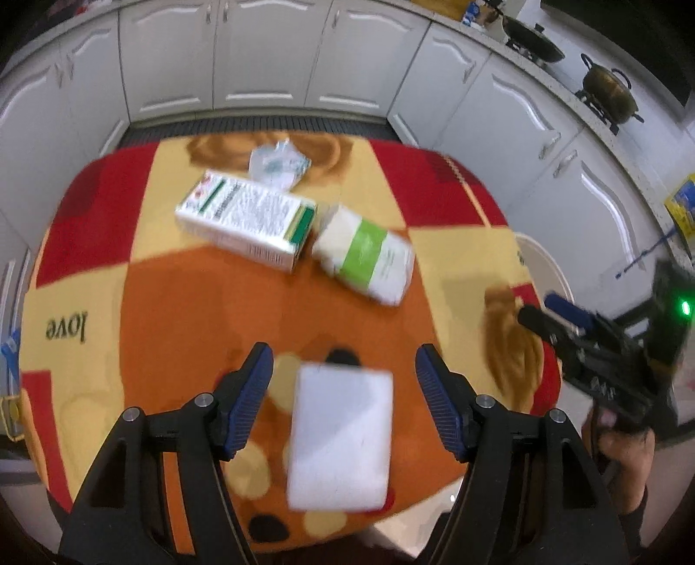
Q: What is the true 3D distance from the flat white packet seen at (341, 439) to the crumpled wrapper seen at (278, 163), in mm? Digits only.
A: 222
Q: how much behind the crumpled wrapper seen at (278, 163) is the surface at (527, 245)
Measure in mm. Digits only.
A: 240
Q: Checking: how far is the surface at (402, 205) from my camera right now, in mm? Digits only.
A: 272
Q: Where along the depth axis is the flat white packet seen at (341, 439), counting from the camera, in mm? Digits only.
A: 126
